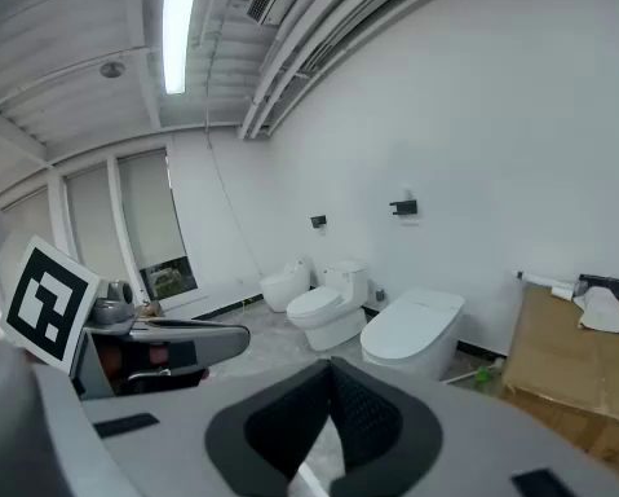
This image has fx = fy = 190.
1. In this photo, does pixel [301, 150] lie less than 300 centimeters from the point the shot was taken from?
yep
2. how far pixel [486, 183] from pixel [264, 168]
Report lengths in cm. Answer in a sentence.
Pixel [486, 183] and pixel [264, 168] are 299.6 centimeters apart.
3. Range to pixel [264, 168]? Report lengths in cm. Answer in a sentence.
The camera sees pixel [264, 168] at a depth of 308.9 centimeters.
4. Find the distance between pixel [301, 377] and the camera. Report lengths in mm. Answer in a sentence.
Seen from the camera, pixel [301, 377] lies at a depth of 80 millimeters.
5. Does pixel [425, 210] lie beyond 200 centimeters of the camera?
nope
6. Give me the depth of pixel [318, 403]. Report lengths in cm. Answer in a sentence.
Relative to the camera, pixel [318, 403] sits at a depth of 8.4 centimeters.
